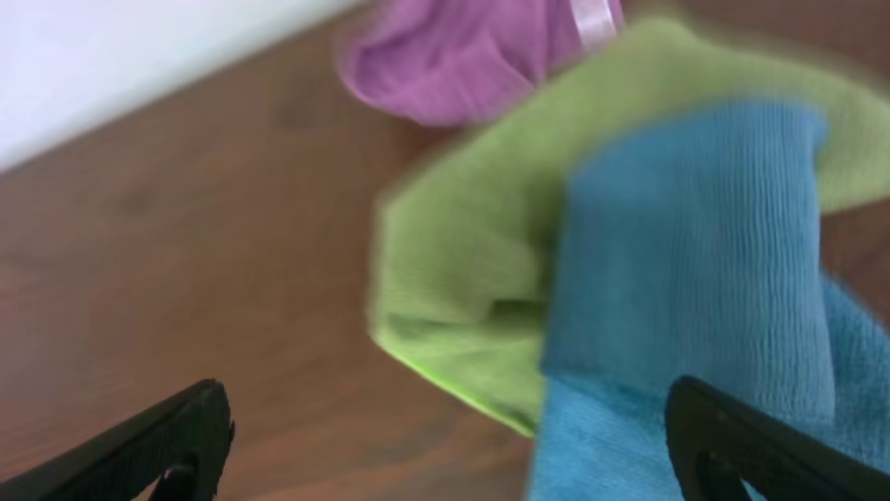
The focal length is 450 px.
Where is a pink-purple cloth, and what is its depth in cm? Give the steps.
Pixel: (447, 61)
Opposite edges: (342, 63), (566, 63)
Apparent span = 566 − 342 = 224 px
Physical span ≈ 13.0 cm
Depth = focal length × physical span ÷ apparent span = 450 × 13.0 ÷ 224 = 26.1 cm
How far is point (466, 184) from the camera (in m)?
0.217
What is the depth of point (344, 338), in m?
0.252
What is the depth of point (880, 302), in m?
0.191
